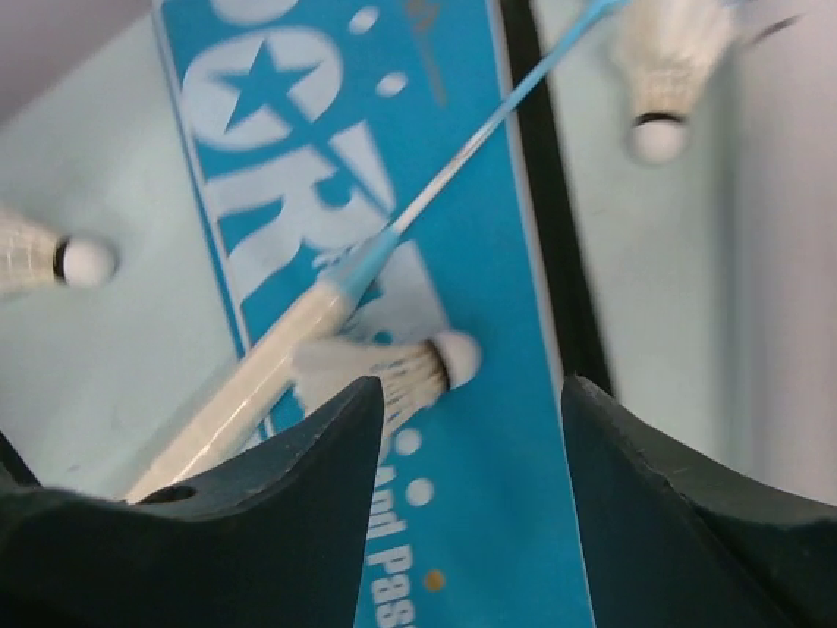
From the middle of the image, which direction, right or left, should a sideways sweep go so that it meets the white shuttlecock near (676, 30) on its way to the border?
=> Right
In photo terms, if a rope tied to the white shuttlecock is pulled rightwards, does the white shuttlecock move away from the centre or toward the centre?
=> Away from the centre
